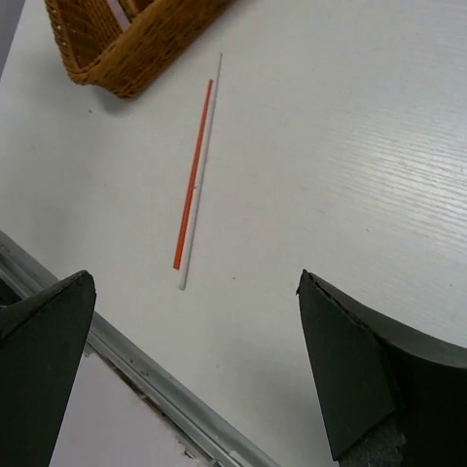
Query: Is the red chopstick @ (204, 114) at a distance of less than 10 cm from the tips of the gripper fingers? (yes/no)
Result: No.
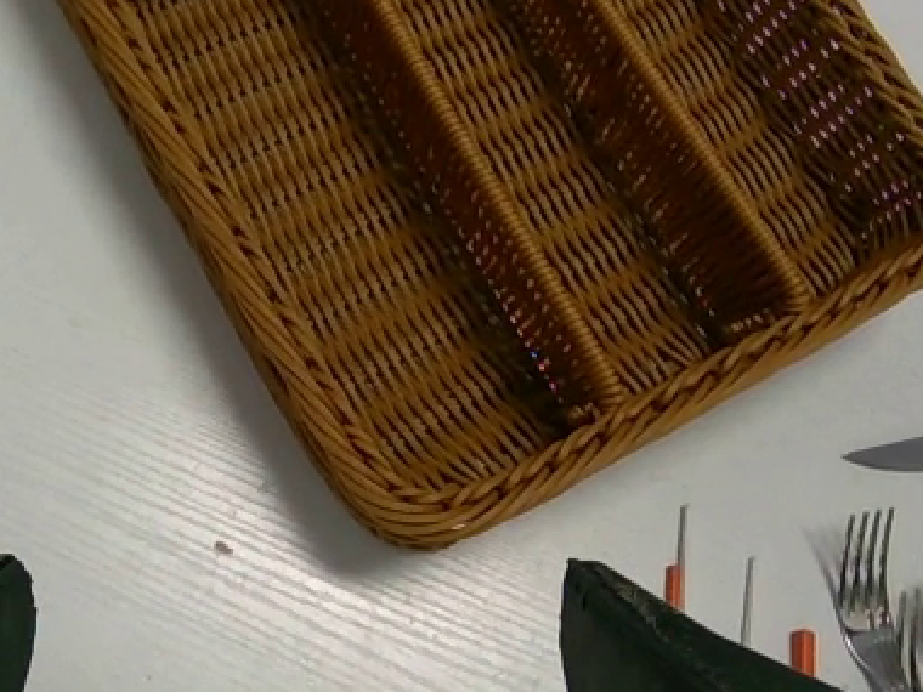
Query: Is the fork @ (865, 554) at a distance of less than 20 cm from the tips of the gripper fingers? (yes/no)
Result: No.
